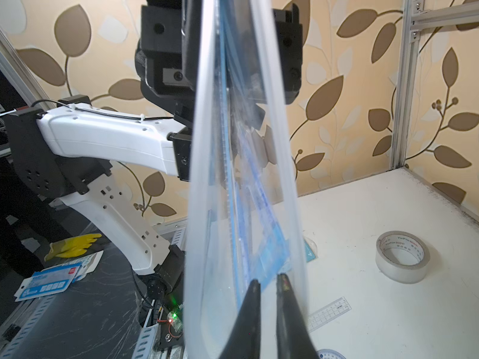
Which edge of the tape roll, right or left as the camera sees it, should a person grab to hold it at the end nearest the gripper?
=> left
Which vertical line of a 3x3 composition grid lies closer to the tape roll: right or left?
=> right
